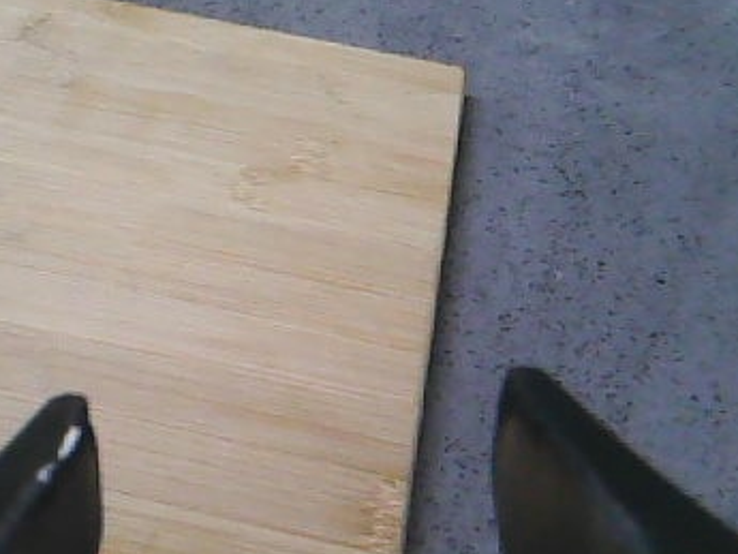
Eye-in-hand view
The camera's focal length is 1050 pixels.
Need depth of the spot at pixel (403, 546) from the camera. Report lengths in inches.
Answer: Somewhere near 11.1 in.
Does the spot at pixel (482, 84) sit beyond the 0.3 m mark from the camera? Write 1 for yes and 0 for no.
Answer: 1
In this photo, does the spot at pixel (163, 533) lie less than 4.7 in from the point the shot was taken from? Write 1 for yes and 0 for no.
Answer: 0
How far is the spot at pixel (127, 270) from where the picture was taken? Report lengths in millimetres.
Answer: The spot at pixel (127, 270) sits about 328 mm away.
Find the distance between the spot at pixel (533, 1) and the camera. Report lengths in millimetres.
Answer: Around 501 mm.
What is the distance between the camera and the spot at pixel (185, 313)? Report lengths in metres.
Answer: The camera is 0.320 m from the spot at pixel (185, 313).
